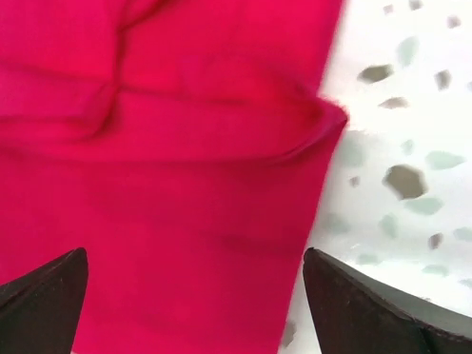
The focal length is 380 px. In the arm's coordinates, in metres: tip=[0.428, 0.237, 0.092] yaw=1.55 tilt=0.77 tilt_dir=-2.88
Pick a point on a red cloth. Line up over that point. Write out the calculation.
Red cloth: pixel (140, 121)
Spot straight below the gripper: (226, 228)
Gap right in the image ≈ -0.051 m
Gap up in the image ≈ 0.061 m
Image right, in the arm's axes = (cos(yaw), sin(yaw)) = (cos(1.55), sin(1.55)) = (0.021, 1.000)
Image up, in the arm's axes = (-sin(yaw), cos(yaw)) = (-1.000, 0.021)
Move = gap right × image right + gap up × image up = -0.051 × (0.021, 1.000) + 0.061 × (-1.000, 0.021) = (-0.062, -0.050) m
Goal = tip + move = (0.428, 0.237) + (-0.062, -0.050) = (0.366, 0.187) m
Length of the move = √((-0.062)² + (-0.050)²) = 0.080 m
Lined up before the move (within 0.02 m)? 0.080 ≥ 0.02, so no
